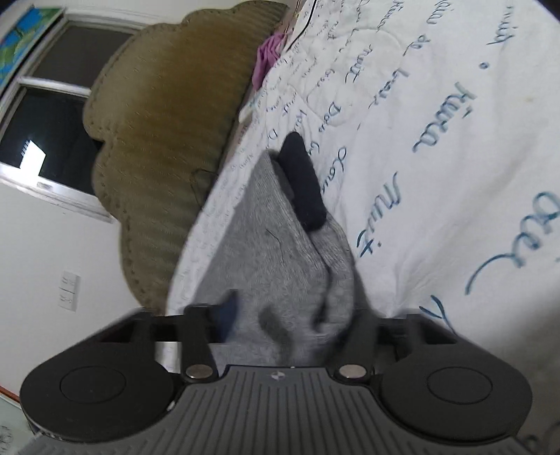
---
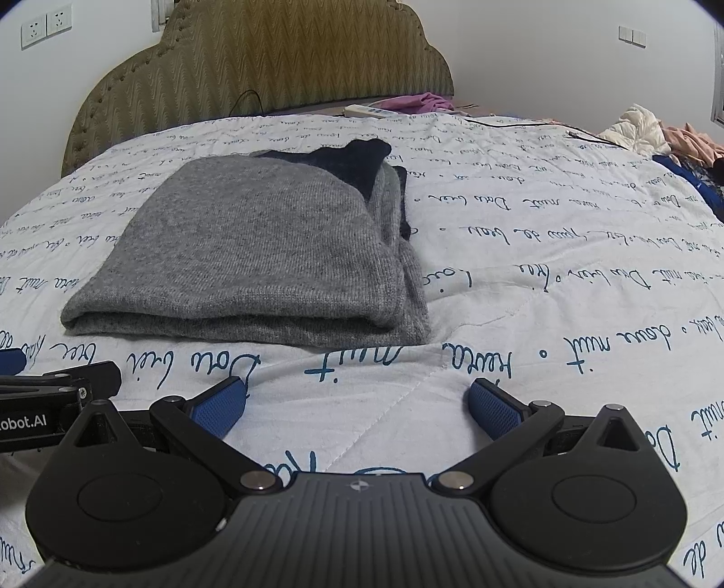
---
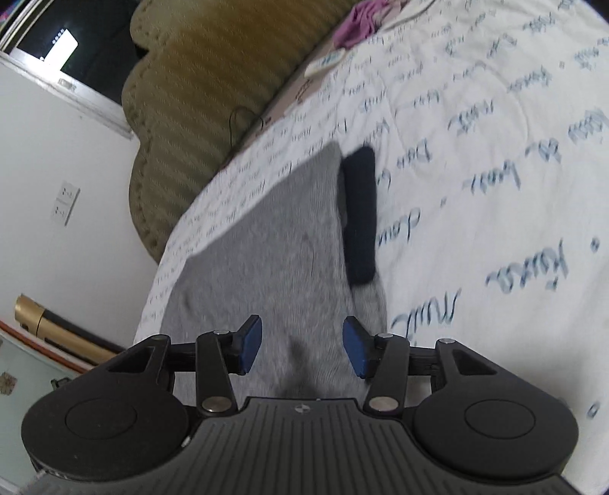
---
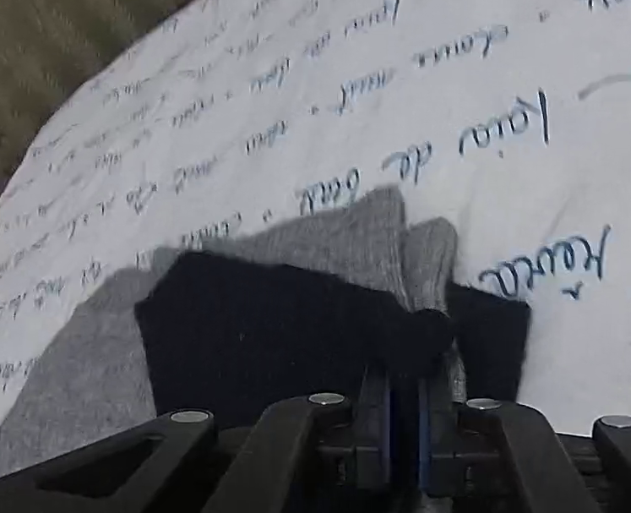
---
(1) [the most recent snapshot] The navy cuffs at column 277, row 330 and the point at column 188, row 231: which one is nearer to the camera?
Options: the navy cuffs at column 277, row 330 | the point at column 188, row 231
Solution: the navy cuffs at column 277, row 330
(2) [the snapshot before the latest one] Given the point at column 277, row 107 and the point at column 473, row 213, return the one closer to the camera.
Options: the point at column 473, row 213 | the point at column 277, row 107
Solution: the point at column 473, row 213
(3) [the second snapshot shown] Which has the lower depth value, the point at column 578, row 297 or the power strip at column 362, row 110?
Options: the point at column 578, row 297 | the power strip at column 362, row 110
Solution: the point at column 578, row 297
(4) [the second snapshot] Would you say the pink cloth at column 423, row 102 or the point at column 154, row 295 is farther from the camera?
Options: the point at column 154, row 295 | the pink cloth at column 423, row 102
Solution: the pink cloth at column 423, row 102
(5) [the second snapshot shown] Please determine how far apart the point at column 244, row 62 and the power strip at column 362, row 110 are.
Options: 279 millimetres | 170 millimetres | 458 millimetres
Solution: 458 millimetres
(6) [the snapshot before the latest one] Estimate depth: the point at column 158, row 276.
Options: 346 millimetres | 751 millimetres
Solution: 751 millimetres
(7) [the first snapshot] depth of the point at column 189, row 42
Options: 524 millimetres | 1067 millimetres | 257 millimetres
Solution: 1067 millimetres
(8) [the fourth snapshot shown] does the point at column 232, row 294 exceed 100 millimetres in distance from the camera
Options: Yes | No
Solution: Yes
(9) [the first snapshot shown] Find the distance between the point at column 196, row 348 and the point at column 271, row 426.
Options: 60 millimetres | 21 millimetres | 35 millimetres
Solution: 35 millimetres
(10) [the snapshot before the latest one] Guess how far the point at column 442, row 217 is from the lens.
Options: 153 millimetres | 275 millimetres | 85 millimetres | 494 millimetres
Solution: 153 millimetres
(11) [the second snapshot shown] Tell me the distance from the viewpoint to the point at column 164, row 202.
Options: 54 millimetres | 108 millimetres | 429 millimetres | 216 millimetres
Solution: 216 millimetres
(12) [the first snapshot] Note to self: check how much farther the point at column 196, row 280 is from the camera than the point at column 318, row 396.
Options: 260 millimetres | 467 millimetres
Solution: 467 millimetres
